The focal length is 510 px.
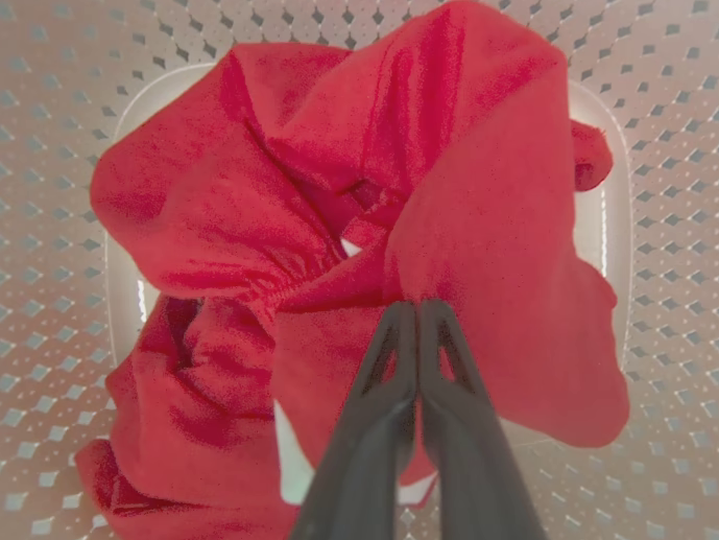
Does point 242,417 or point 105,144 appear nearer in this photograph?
point 242,417

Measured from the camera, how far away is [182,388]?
175 mm

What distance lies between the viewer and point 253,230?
0.170m

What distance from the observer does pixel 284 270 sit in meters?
0.166

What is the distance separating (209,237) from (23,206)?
0.300 ft

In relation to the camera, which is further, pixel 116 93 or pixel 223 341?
pixel 116 93

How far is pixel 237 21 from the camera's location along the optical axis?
22.5 centimetres

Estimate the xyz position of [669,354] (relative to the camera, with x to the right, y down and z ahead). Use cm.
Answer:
(13.9, 3.8, 21.4)

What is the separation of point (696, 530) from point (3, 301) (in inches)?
10.31

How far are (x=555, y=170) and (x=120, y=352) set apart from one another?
0.210 m

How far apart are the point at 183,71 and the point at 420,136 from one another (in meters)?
0.150

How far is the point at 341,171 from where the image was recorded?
0.169 m

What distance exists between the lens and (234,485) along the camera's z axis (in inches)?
6.51

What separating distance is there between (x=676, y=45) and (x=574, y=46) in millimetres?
42

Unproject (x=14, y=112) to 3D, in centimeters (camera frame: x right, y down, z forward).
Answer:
(-12.5, -5.7, 20.2)

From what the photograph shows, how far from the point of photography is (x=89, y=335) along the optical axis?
0.791 ft

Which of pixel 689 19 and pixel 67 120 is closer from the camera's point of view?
pixel 689 19

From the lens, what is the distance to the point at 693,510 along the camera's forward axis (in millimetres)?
167

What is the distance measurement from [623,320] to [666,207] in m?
0.060

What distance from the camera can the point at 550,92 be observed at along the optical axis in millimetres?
136

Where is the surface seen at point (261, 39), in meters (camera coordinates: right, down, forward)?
(-0.043, -0.102, 0.237)
